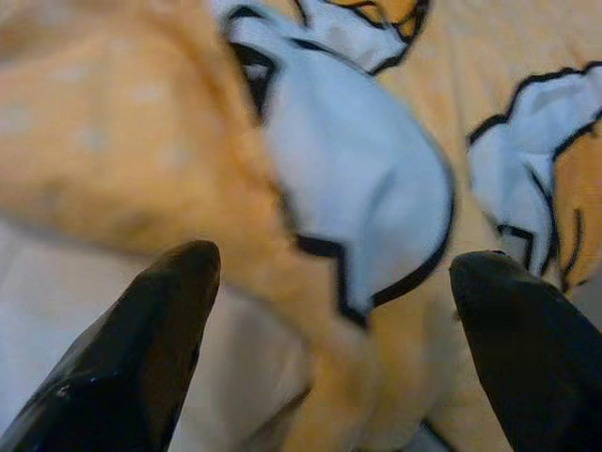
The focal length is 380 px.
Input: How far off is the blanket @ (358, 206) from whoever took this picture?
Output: 12.9 centimetres.
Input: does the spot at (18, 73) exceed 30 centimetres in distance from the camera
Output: Nope.
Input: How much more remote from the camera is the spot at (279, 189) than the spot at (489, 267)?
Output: 3.5 centimetres.
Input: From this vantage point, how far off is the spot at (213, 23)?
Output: 13.1 centimetres.
